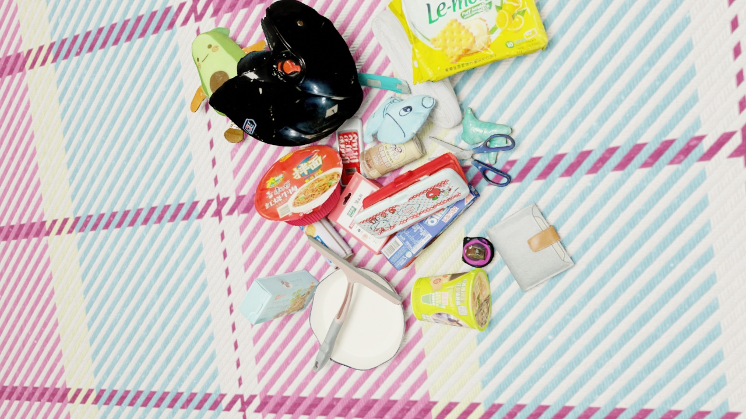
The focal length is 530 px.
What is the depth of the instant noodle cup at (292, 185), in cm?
104.6
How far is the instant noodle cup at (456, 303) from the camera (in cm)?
97.1
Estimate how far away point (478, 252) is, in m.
0.95
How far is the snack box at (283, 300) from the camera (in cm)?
105.6
